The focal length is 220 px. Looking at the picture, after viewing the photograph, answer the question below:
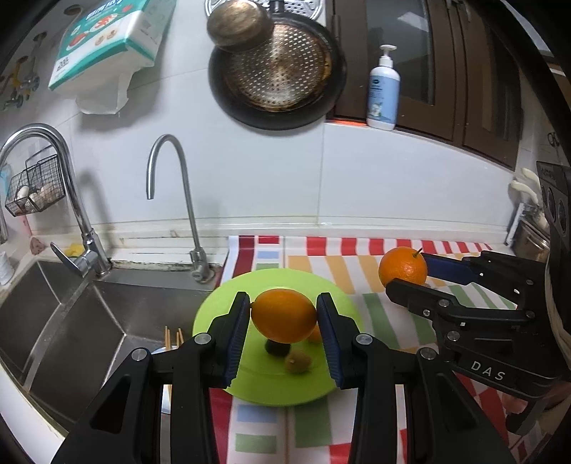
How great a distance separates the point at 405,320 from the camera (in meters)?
0.280

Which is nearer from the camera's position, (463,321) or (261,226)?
(463,321)

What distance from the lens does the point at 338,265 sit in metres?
0.403

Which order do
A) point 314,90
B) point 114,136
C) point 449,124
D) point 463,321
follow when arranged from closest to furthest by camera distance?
point 463,321, point 314,90, point 114,136, point 449,124

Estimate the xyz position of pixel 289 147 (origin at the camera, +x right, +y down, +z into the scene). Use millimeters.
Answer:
(13, -169, 364)

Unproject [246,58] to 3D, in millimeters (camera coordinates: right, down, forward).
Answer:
(-54, -277, 241)

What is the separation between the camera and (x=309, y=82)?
0.265m

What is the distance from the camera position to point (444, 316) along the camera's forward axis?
0.300 ft

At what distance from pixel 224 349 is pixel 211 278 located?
0.333m

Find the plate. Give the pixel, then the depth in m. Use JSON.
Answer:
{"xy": [342, 303], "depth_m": 0.298}

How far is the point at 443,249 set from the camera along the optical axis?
0.439 m

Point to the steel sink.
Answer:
(71, 321)

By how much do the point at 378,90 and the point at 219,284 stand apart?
46.1 cm

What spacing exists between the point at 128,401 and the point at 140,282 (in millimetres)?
408

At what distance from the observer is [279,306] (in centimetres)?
11.0

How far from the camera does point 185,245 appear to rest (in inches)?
17.37

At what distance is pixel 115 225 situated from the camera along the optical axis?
428 millimetres

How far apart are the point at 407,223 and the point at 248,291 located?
1.239ft

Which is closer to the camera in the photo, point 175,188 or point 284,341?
point 284,341

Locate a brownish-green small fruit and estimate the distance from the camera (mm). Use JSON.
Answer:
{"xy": [298, 362], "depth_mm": 211}
